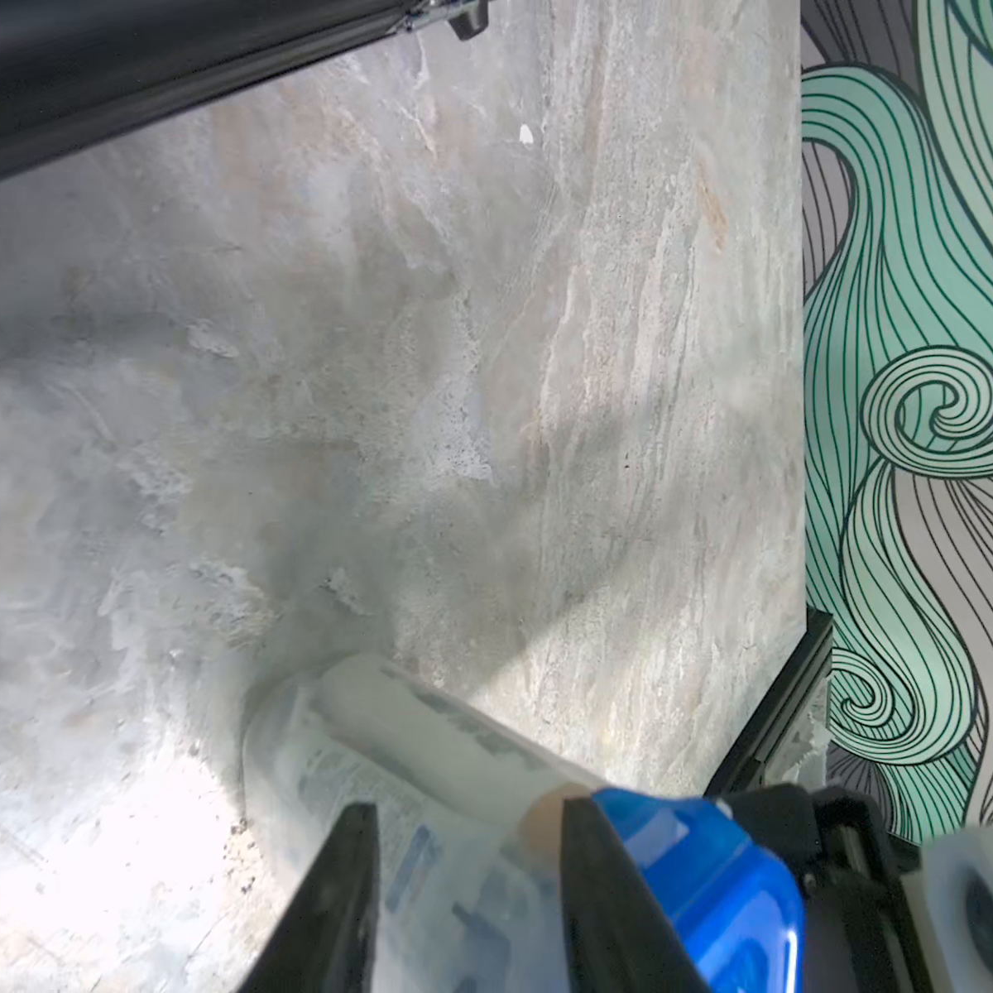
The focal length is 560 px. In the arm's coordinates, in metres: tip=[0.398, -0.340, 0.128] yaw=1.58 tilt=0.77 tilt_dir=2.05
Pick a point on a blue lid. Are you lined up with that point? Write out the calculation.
Blue lid: pixel (722, 887)
Going straight down, the gripper lands at: (231, 631)
Offset right in the picture ≈ 0.046 m
Offset up in the picture ≈ -0.021 m
Picture right, in the arm's axes = (cos(yaw), sin(yaw)) = (cos(1.58), sin(1.58)) = (-0.009, 1.000)
Picture up, in the arm's axes = (-sin(yaw), cos(yaw)) = (-1.000, -0.009)
Move = offset right × picture right + offset up × picture up = 0.046 × (-0.009, 1.000) + (-0.021) × (-1.000, -0.009) = (0.021, 0.046) m
Target = tip + move = (0.398, -0.340) + (0.021, 0.046) = (0.419, -0.294) m
Distance to move = √(0.021² + 0.046²) = 0.051 m
Lined up (within 0.02 m)? 0.051 ≥ 0.02, so no
